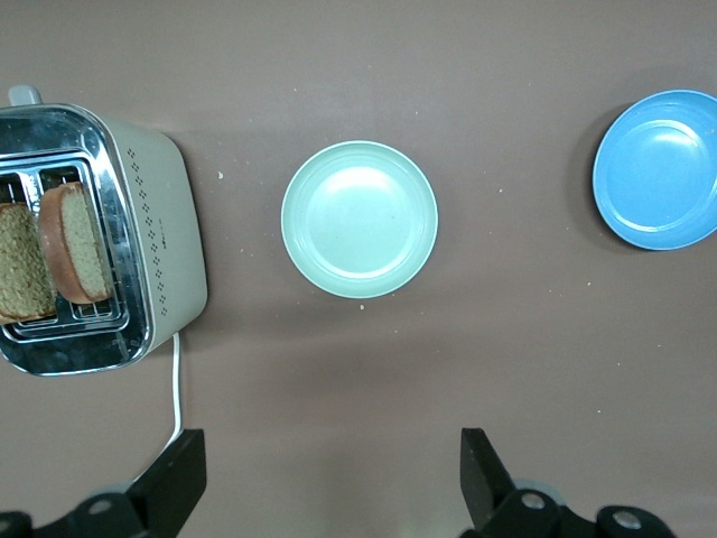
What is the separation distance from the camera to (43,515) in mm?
645

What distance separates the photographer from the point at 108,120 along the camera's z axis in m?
0.400

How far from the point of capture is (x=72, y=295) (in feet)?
1.189

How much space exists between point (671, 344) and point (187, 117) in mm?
729

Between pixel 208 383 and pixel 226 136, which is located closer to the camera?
pixel 226 136

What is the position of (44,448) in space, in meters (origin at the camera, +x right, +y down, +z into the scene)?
(-0.462, 0.254, 0.626)

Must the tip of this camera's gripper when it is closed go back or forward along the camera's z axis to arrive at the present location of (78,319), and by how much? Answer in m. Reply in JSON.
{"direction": "forward", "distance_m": 0.243}

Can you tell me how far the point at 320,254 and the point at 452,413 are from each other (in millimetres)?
296

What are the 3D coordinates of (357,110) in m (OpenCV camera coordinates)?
(-0.005, -0.207, 0.550)

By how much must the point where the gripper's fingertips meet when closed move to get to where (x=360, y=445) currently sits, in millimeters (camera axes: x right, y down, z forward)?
(7, 188, 468)

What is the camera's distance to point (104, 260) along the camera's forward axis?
0.395 metres

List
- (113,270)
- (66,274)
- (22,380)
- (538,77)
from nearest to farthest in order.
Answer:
(66,274), (113,270), (538,77), (22,380)

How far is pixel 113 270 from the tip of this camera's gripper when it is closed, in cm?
32.7

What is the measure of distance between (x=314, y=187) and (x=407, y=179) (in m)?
0.119

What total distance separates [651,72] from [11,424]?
99.1cm

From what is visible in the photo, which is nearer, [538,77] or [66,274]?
[66,274]

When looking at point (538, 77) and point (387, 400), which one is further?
point (387, 400)

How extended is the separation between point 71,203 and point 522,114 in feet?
1.674

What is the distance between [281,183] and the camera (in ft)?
1.851

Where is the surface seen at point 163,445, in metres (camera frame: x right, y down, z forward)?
(-0.290, 0.250, 0.627)

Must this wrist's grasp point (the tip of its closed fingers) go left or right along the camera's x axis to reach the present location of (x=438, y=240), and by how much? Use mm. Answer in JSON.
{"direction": "right", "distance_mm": 112}

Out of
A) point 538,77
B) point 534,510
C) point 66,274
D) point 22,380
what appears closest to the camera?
point 534,510

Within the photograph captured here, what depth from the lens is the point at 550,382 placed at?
0.620 metres

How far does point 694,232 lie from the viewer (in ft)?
1.845

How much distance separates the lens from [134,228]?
0.402 metres

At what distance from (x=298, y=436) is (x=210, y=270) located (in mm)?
269

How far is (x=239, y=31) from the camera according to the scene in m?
0.531
